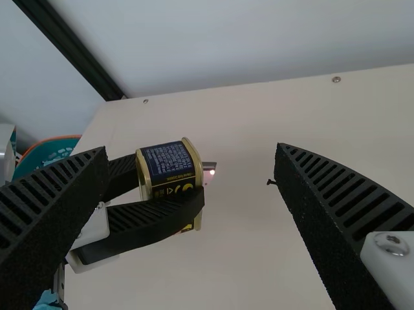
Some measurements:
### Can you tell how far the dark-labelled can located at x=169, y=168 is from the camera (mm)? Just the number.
211

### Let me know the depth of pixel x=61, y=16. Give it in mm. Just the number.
566

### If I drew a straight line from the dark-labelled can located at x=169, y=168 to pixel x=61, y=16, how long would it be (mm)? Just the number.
566

